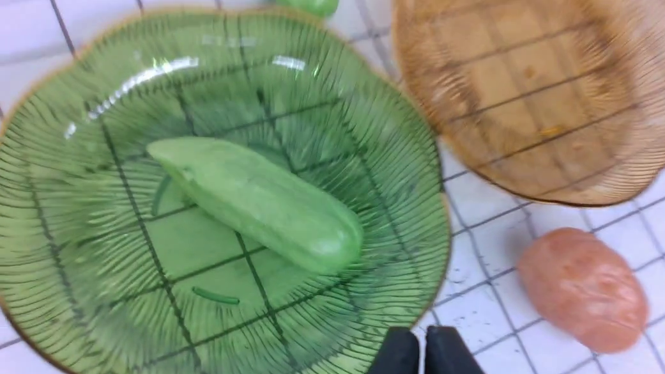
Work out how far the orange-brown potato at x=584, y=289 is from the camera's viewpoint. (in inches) 14.0 inches
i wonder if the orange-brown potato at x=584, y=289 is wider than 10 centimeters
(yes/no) no
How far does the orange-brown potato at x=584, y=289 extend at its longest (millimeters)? 90 millimeters
